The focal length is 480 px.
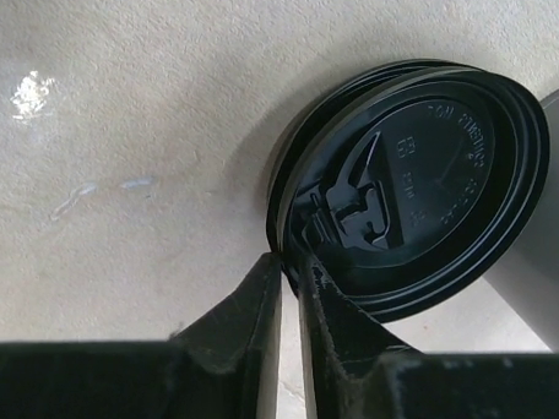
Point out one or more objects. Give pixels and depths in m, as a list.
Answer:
- counter (137,50): 0.125 m

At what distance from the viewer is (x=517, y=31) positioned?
156mm

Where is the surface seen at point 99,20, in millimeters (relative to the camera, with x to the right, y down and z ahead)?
(-44, -47, 119)

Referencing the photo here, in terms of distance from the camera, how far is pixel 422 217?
16.7 centimetres

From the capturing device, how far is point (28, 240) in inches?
5.79

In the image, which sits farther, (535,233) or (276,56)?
(535,233)

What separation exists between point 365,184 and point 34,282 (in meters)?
0.110

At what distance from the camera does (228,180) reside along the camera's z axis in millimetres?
156

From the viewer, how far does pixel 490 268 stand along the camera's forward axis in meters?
0.196

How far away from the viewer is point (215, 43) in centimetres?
13.0

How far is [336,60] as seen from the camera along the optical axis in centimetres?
14.3

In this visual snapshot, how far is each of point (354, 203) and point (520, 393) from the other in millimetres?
126

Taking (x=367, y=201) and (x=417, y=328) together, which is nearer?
(x=367, y=201)

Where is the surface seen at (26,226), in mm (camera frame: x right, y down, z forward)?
(-75, 5, 144)

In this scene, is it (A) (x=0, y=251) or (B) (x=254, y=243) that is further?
(B) (x=254, y=243)

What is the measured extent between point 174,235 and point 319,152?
0.187 ft

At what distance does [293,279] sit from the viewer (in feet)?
0.505

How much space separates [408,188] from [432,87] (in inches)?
1.36
